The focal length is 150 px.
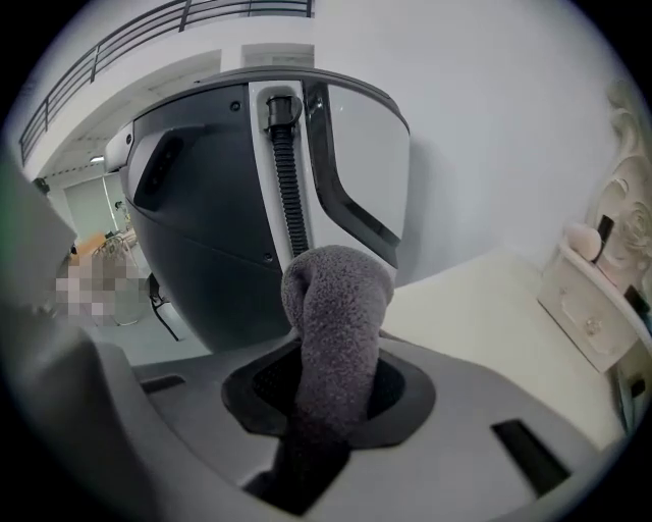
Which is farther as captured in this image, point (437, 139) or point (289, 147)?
point (437, 139)

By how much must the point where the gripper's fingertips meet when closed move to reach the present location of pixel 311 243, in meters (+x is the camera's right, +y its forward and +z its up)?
(-0.024, 0.159, 0.083)

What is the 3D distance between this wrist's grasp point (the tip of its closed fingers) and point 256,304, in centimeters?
23.6

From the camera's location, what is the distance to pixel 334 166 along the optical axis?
0.216m

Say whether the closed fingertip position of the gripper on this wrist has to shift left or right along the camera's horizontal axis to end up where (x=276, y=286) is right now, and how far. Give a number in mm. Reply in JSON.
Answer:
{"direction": "left", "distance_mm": 93}

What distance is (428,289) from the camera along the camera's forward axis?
157 mm

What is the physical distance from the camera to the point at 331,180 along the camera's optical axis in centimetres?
22.4

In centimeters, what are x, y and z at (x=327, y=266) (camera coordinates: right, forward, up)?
(-0.1, 7.8, -0.3)

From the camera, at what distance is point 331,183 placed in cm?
22.6

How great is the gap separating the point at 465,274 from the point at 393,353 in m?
0.191

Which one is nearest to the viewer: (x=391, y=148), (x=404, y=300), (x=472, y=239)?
(x=404, y=300)

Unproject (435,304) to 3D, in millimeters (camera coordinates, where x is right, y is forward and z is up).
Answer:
(111, 139, -45)

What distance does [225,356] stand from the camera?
6.0 centimetres

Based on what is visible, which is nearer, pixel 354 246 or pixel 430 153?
pixel 354 246

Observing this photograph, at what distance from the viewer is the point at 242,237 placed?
22.4cm

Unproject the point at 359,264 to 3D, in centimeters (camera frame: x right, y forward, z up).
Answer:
(1.5, 7.5, -0.2)

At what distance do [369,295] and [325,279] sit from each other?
0.022 meters

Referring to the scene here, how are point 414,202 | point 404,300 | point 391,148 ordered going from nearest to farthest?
point 404,300
point 391,148
point 414,202

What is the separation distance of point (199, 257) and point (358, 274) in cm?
28.2

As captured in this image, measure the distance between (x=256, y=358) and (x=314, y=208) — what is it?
0.212 meters

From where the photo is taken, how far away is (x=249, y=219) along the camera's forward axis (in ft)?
0.701

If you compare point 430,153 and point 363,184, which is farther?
point 430,153

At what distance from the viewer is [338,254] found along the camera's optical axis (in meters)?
0.081

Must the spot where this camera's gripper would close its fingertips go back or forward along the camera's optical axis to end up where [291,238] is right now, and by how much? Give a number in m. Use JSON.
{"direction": "forward", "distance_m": 0.151}

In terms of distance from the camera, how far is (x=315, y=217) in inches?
9.45

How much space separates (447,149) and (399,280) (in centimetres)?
52.0

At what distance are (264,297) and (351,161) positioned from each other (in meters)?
0.293
